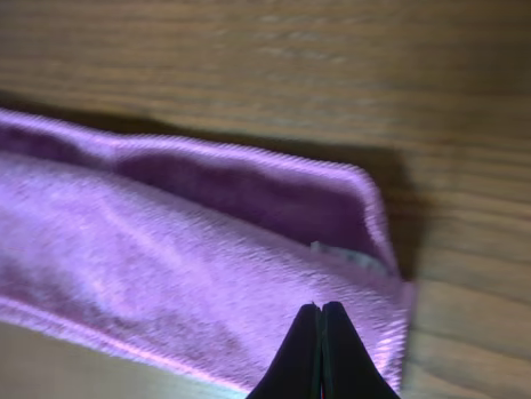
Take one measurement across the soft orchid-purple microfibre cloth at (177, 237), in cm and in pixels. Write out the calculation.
True size: about 11.4 cm
Edges: (157, 365), (193, 139)
Size in pixels = sqrt((193 - 157)^2 + (365 - 139)^2) = 229 px
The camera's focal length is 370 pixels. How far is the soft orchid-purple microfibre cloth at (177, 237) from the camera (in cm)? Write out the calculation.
Depth = focal length * true size / size in pixels = 370 * 11.4 / 229 = 18.4 cm
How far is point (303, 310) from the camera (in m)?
0.086
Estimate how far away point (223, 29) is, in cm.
15.5
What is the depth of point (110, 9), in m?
0.164
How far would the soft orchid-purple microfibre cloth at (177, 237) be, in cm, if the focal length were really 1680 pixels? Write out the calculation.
Depth = focal length * true size / size in pixels = 1680 * 11.4 / 229 = 83.6 cm
